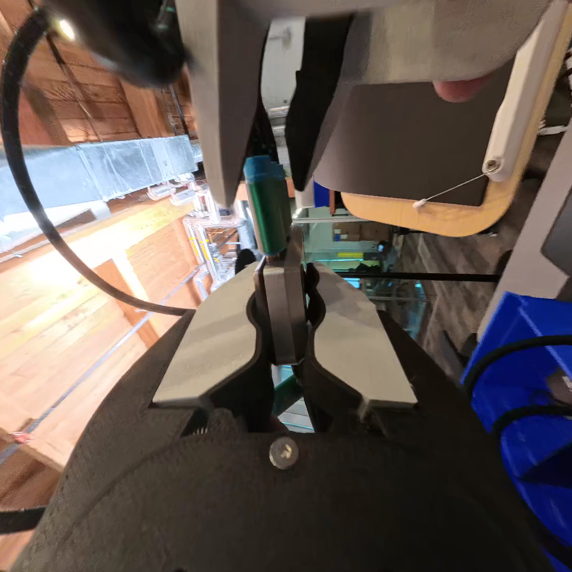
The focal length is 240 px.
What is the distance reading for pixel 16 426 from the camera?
1.59m

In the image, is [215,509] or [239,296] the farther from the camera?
[239,296]

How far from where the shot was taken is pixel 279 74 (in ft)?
11.83

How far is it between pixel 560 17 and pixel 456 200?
132mm

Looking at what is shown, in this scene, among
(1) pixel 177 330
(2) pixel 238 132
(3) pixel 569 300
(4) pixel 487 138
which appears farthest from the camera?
(3) pixel 569 300

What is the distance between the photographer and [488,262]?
6.274ft

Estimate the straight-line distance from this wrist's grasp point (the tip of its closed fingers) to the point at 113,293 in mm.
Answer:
393

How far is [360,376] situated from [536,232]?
54.0 centimetres

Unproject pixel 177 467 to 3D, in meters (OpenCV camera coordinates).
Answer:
(-0.021, 0.035, 0.047)

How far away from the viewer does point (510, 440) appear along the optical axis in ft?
1.16

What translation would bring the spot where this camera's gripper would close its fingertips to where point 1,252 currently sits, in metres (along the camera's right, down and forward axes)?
(-1.367, -0.152, 1.009)

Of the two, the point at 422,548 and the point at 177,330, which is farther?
the point at 177,330

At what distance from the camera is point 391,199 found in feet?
1.08

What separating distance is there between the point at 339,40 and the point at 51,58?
3214 mm

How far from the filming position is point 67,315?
2124 mm

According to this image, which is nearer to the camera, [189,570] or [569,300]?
[189,570]

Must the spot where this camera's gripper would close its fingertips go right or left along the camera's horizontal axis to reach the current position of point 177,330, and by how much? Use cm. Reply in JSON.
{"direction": "left", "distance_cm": 3.8}

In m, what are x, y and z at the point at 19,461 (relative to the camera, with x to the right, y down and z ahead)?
(-2.079, 1.372, 1.872)

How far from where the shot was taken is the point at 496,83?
20.2 cm

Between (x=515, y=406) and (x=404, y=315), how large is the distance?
15.026 ft

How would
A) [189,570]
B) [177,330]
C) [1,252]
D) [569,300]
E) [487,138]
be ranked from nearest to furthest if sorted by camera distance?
[189,570] < [177,330] < [487,138] < [569,300] < [1,252]

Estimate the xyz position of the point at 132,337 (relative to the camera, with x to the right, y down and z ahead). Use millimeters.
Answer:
(-1758, 593, 2752)

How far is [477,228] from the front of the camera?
256 millimetres

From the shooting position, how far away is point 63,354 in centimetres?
210.7

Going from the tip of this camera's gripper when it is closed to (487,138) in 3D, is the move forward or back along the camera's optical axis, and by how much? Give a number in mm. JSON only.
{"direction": "forward", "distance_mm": 76}

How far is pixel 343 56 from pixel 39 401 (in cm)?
295.0

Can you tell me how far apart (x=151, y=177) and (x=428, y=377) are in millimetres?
2328
